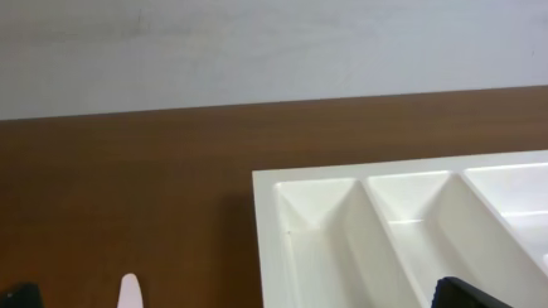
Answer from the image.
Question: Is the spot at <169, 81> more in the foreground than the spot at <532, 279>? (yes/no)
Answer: no

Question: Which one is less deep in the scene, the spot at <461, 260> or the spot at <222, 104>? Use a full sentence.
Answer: Measured from the camera, the closer of the spot at <461, 260> and the spot at <222, 104> is the spot at <461, 260>.

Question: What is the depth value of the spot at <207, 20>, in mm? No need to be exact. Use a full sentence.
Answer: The estimated depth of the spot at <207, 20> from the camera is 556 millimetres.

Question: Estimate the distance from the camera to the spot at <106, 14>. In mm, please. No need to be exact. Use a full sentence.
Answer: In this image, the depth of the spot at <106, 14> is roughly 540 millimetres.

